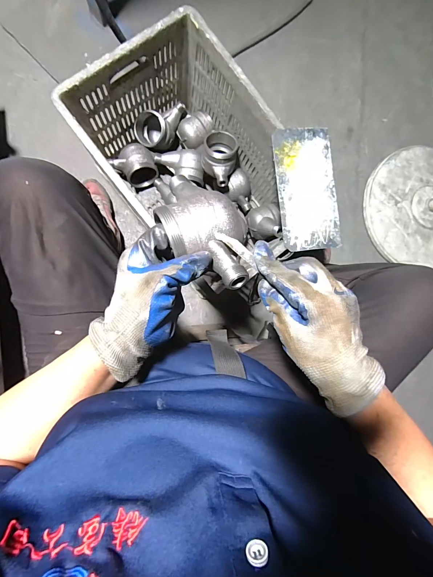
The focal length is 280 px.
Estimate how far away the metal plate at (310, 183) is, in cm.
54.0
